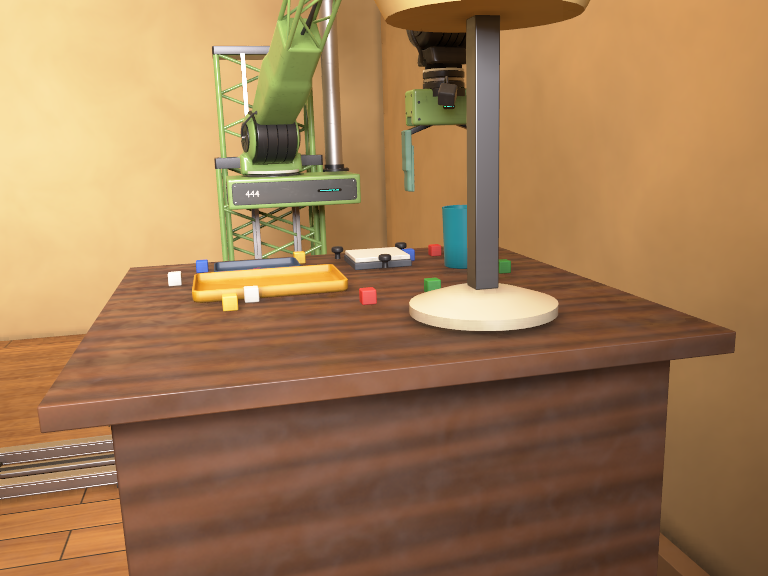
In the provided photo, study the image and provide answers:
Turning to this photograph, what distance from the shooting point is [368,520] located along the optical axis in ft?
2.395

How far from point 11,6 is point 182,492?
323.1cm

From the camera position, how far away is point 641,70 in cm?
144.4

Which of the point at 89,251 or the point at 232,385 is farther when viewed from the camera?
the point at 89,251

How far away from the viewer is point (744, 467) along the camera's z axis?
4.072 feet

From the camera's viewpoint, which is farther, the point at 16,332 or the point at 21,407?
the point at 16,332

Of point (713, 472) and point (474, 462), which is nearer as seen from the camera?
point (474, 462)

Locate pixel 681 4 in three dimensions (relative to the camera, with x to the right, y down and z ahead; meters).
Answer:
(0.565, -0.539, 1.308)

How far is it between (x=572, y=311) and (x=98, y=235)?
10.034 ft

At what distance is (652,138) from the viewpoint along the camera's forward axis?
1426mm

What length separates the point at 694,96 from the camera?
1293 millimetres

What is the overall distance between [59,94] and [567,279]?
2.992 meters

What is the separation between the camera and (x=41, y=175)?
10.811 feet

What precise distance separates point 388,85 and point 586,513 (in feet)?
9.783

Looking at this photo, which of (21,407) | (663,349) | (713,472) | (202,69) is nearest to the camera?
(663,349)

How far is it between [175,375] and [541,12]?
54.3 centimetres

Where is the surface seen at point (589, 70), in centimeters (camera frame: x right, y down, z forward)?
(49.0, -51.9, 164.0)

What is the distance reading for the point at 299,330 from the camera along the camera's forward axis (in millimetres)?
801

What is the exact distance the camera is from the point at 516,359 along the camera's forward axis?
2.259 ft

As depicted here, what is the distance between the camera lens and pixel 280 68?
161.7 cm

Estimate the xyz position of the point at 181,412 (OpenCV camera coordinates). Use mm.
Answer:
(-182, 112, 619)

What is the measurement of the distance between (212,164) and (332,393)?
3.025 m

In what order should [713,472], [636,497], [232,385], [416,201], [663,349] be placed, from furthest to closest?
[416,201], [713,472], [636,497], [663,349], [232,385]
